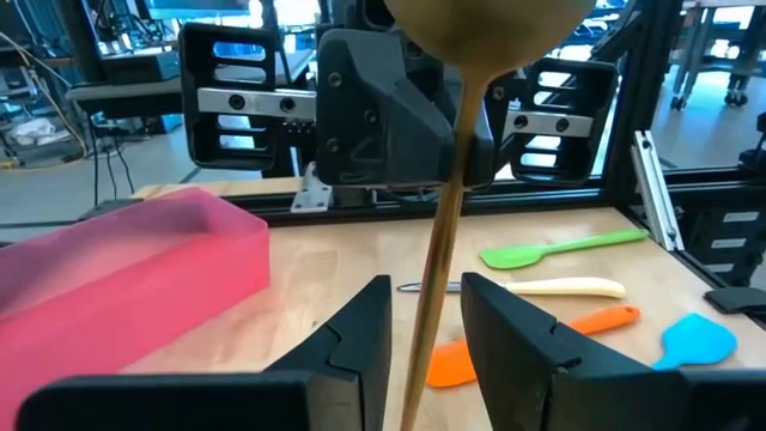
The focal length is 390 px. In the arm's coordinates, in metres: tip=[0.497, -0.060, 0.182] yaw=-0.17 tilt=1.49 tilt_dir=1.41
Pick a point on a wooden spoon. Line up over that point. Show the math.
Wooden spoon: at (487, 36)
Going straight down, the gripper lands at: (421, 286)
Offset right in the image ~ 0.016 m
Offset up in the image ~ 0.002 m
Image right, in the arm's axes = (cos(yaw), sin(yaw)) = (cos(-0.17), sin(-0.17)) = (0.986, -0.169)
Image up, in the arm's axes = (-sin(yaw), cos(yaw)) = (0.169, 0.986)
Move = offset right * image right + offset up * image up = 0.016 * (0.986, -0.169) + 0.002 * (0.169, 0.986) = (0.016, -0.001) m
Target = tip + move = (0.497, -0.060) + (0.016, -0.001) = (0.513, -0.061) m
Distance to move = sqrt(0.016**2 + (-0.001)**2) = 0.016 m
Lined up before moving (within 0.02 m)? 0.016 < 0.02, so yes
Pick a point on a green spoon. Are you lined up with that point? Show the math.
Green spoon: at (506, 258)
Going straight down, the gripper lands at: (421, 286)
Offset right in the image ~ 0.118 m
Offset up in the image ~ 0.293 m
Image right, in the arm's axes = (cos(yaw), sin(yaw)) = (cos(-0.17), sin(-0.17)) = (0.986, -0.169)
Image up, in the arm's axes = (-sin(yaw), cos(yaw)) = (0.169, 0.986)
Move = offset right * image right + offset up * image up = 0.118 * (0.986, -0.169) + 0.293 * (0.169, 0.986) = (0.166, 0.269) m
Target = tip + move = (0.497, -0.060) + (0.166, 0.269) = (0.663, 0.209) m
Distance to move = sqrt(0.166**2 + 0.269**2) = 0.316 m
Lined up (within 0.02 m)? 0.316 >= 0.02, so no
